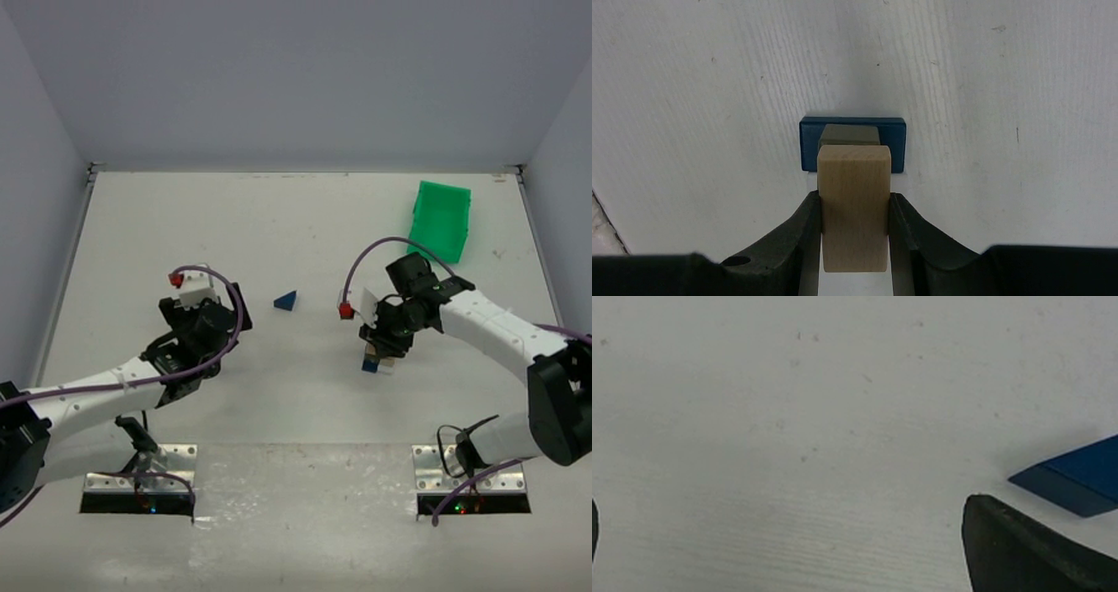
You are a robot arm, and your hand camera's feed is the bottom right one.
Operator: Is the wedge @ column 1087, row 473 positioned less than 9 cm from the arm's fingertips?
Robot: no
